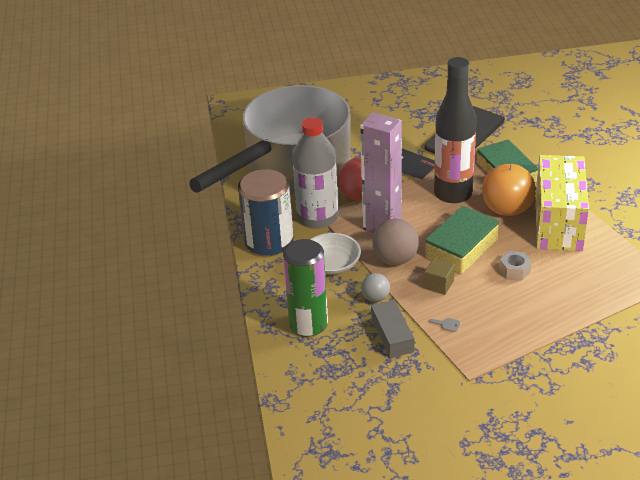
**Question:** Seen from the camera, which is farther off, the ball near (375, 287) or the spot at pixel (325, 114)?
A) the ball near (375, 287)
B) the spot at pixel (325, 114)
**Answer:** B

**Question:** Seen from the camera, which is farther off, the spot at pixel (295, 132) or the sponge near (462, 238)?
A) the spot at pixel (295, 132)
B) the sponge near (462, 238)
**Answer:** A

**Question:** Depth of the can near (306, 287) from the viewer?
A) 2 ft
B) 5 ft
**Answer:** B

